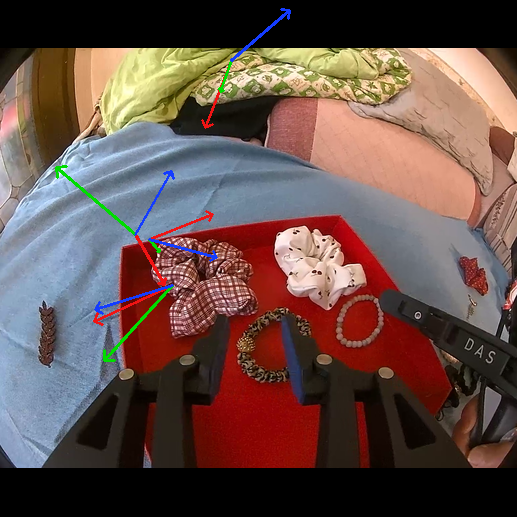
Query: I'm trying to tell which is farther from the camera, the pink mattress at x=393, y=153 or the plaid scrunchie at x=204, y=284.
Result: The pink mattress
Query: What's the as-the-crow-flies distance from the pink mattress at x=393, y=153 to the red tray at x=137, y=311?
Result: Around 591 mm
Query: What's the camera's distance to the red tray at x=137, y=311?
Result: Around 147 mm
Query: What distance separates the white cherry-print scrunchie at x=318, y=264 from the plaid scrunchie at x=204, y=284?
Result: Around 94 mm
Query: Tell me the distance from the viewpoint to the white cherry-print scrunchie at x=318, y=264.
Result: Around 169 mm
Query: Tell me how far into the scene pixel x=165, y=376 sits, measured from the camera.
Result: Around 64 mm
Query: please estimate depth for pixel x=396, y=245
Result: Around 277 mm
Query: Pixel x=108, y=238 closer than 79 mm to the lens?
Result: No
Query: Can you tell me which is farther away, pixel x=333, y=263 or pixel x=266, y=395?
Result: Pixel x=333, y=263
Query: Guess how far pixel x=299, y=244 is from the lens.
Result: Around 189 mm
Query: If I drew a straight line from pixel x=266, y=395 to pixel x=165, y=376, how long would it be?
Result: Around 92 mm
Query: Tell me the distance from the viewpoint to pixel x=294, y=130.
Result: Around 408 mm
